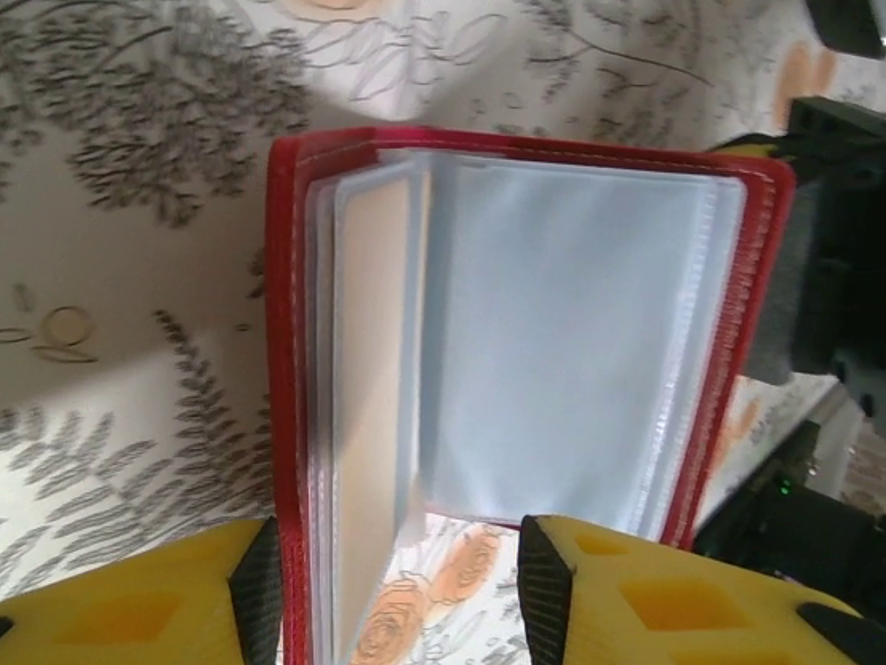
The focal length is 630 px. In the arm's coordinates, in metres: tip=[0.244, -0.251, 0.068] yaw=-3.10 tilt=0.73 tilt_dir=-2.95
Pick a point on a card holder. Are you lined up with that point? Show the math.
Card holder: at (507, 330)
Where the gripper would land if lowered straight down: (328, 487)
Offset right in the picture: about 0.049 m
Offset up in the picture: about 0.016 m
Picture right, in the arm's axes = (cos(yaw), sin(yaw)) = (cos(-3.10), sin(-3.10)) = (-0.999, -0.042)
Picture up, in the arm's axes = (-sin(yaw), cos(yaw)) = (0.042, -0.999)
Move = offset right * picture right + offset up * picture up = 0.049 * (-0.999, -0.042) + 0.016 * (0.042, -0.999) = (-0.048, -0.018) m
Goal = tip + move = (0.244, -0.251) + (-0.048, -0.018) = (0.196, -0.269) m
Distance to move = sqrt((-0.048)^2 + (-0.018)^2) = 0.051 m
Lined up (within 0.02 m)? 0.051 >= 0.02, so no
